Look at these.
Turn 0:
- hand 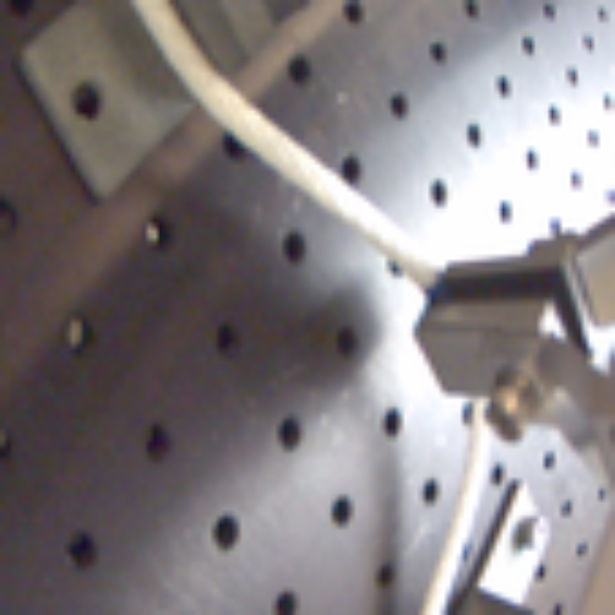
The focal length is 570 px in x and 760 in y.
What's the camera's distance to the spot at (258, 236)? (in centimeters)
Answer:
approximately 13.4 centimeters
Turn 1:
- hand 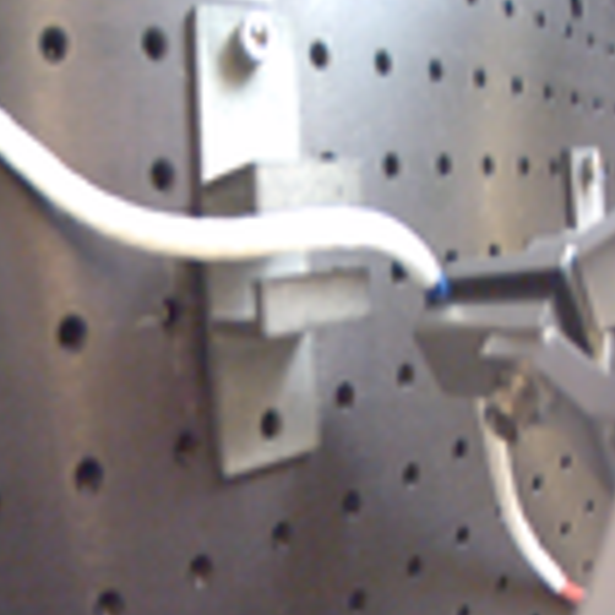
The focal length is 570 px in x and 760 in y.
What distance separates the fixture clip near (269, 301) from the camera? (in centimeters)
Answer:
approximately 11.3 centimeters
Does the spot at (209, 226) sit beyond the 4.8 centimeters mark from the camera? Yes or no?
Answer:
yes
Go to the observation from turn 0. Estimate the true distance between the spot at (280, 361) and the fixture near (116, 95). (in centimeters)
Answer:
approximately 6.0 centimeters
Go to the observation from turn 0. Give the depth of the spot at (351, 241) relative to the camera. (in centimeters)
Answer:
approximately 14.9 centimeters
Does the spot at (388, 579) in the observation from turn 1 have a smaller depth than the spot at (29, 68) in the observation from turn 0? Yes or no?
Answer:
no
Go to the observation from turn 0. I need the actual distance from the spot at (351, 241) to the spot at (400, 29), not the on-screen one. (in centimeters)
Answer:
approximately 5.2 centimeters
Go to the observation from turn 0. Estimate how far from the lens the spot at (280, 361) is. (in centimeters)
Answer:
approximately 13.7 centimeters
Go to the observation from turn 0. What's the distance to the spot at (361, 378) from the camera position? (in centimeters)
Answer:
approximately 15.2 centimeters
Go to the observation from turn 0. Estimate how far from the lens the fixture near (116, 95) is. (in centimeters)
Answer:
approximately 11.0 centimeters
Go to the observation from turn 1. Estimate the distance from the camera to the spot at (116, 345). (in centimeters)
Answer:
approximately 12.2 centimeters
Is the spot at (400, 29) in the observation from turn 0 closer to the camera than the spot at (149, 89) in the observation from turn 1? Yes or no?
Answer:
no
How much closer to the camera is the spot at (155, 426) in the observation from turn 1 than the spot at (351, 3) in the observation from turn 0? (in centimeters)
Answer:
2.4 centimeters
